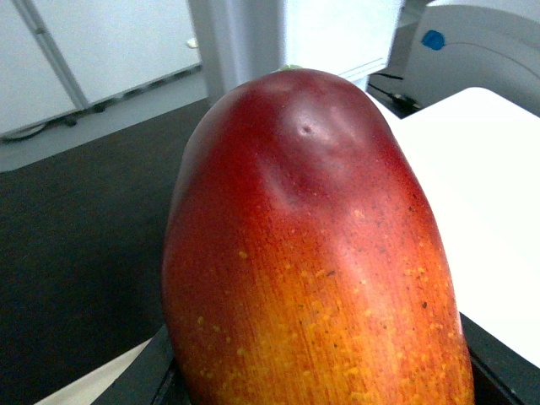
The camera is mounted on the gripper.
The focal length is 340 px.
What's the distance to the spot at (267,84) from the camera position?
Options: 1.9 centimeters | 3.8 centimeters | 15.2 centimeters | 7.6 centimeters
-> 7.6 centimeters
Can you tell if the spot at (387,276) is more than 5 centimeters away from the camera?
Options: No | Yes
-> Yes
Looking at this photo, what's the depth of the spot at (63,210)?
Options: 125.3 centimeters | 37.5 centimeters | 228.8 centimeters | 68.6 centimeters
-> 37.5 centimeters
